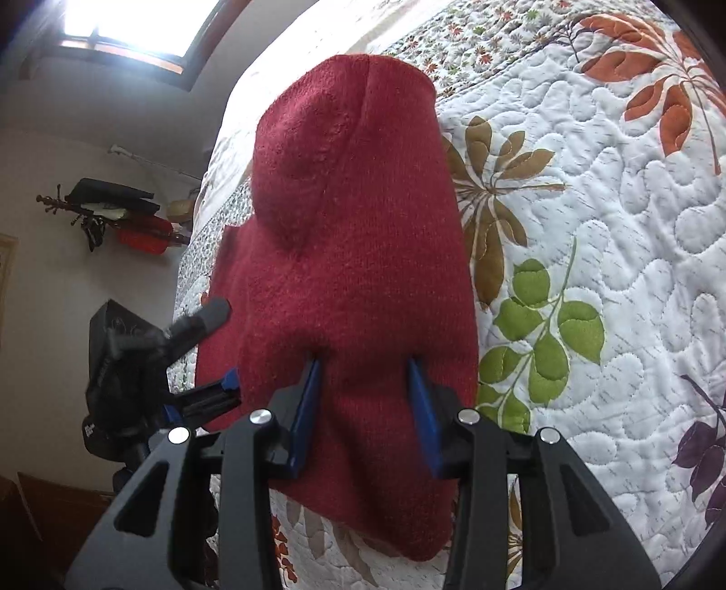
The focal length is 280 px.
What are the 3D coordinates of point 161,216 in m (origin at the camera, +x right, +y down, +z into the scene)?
(-1.680, -0.672, 1.817)

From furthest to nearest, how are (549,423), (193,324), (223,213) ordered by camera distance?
(223,213) > (193,324) > (549,423)

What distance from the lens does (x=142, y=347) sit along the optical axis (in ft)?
0.364

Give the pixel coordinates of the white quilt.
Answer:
(612, 227)

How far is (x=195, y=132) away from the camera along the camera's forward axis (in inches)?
66.56

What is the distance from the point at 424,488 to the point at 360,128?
169 millimetres

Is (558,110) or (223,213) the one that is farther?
(223,213)

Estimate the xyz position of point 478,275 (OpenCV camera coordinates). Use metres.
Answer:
(0.057, -0.010, 0.129)

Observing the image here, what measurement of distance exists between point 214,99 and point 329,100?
7.114ft

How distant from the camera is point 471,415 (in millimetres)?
75

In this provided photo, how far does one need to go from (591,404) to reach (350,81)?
194 millimetres

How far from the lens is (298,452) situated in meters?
0.071

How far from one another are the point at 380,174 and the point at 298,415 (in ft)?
0.345

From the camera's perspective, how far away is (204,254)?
541 millimetres

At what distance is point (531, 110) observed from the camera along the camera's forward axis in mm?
126

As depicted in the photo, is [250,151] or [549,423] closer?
[549,423]

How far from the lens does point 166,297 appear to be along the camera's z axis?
1.840 m

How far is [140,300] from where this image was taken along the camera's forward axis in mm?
1649
